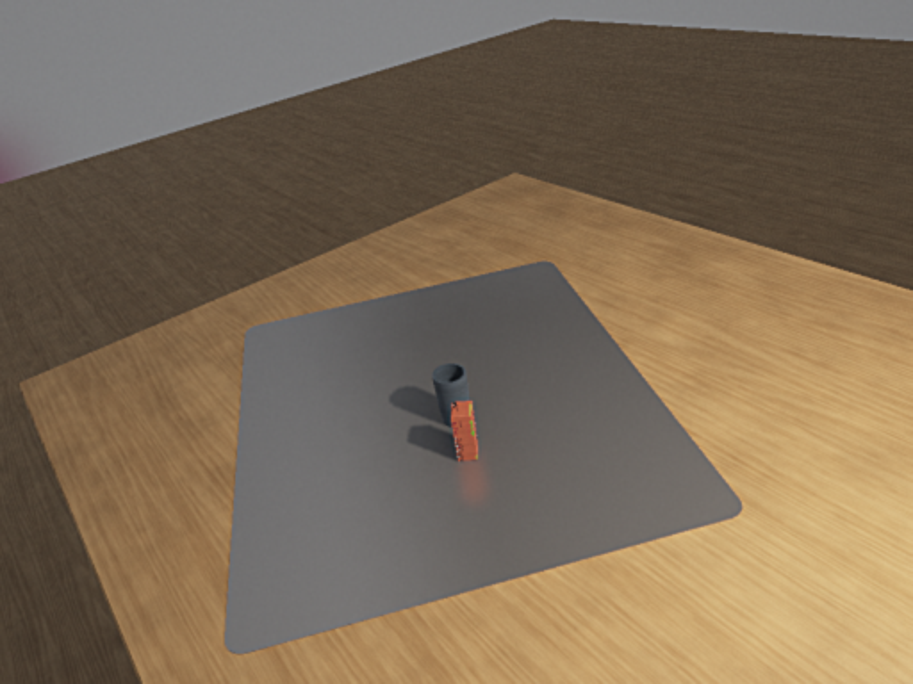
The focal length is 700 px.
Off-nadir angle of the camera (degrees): 57°
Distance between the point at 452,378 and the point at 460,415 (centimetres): 7 cm
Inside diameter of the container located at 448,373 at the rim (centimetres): 3 cm
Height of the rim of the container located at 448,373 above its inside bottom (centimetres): 5 cm
